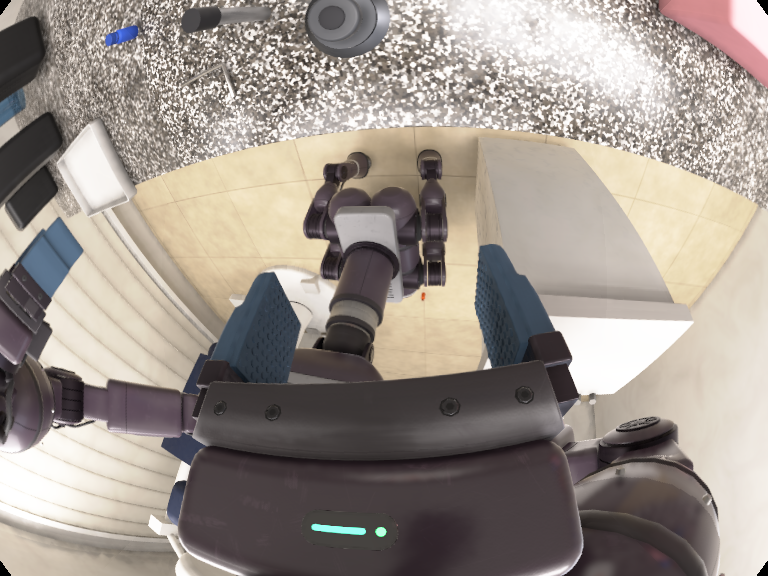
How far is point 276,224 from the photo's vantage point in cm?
171.8

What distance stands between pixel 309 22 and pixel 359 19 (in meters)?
0.052

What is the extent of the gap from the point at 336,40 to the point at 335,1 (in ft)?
0.148

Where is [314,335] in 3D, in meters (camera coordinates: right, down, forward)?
(-0.644, 0.440, 2.553)

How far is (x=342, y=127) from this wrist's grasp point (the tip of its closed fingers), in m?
0.293

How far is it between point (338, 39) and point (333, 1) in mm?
45

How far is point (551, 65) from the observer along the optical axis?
0.684ft

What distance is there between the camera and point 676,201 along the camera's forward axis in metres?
0.927

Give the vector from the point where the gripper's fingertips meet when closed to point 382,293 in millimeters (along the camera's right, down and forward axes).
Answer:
(-2, 15, 695)

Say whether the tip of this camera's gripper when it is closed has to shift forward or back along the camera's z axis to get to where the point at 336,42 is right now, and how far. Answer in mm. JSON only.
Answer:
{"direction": "forward", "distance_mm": 98}

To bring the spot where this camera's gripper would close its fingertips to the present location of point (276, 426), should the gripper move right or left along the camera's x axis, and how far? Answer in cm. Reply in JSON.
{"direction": "left", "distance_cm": 2.4}

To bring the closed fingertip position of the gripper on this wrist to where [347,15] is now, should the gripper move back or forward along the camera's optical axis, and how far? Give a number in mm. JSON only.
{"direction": "forward", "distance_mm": 52}

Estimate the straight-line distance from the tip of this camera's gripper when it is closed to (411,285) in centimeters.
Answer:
93.6

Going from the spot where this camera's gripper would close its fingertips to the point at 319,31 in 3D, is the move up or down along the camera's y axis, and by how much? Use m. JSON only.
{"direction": "up", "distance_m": 0.261}

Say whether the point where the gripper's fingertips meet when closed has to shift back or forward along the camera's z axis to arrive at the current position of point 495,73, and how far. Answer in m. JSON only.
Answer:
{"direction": "forward", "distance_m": 0.106}

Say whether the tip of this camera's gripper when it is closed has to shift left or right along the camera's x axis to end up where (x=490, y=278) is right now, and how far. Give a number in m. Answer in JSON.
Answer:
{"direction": "right", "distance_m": 0.042}

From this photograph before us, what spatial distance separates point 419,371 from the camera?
9.864 ft

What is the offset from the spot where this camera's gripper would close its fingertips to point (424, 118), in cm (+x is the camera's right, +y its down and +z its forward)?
(5.2, -20.7, 17.0)

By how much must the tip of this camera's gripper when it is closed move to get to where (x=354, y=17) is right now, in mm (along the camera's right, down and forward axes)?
(-26, -263, 54)

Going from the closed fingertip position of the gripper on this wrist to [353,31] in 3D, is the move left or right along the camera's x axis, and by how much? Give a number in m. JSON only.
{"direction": "left", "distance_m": 0.028}
